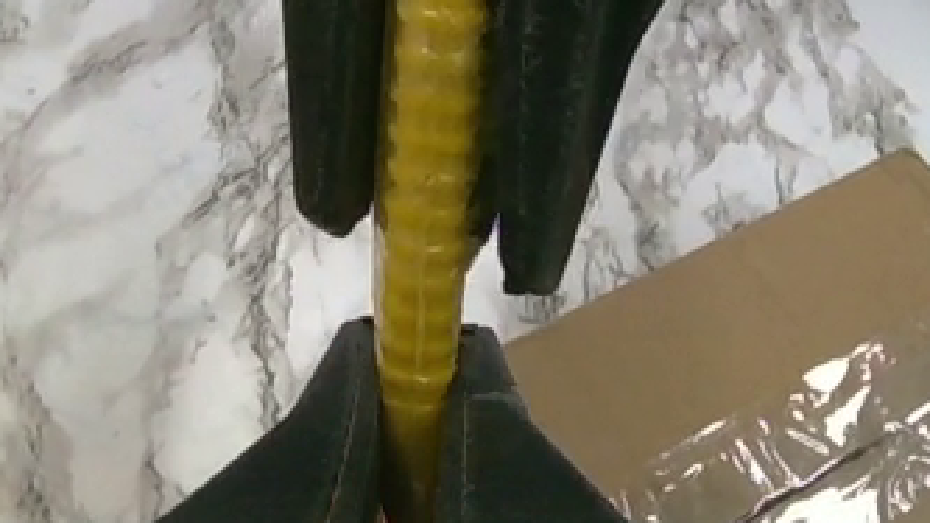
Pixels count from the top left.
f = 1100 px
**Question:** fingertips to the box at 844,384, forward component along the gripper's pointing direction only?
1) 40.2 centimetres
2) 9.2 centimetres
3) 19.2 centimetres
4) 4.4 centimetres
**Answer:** 2)

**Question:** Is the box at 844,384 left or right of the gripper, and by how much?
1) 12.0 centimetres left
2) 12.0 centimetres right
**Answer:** 2)

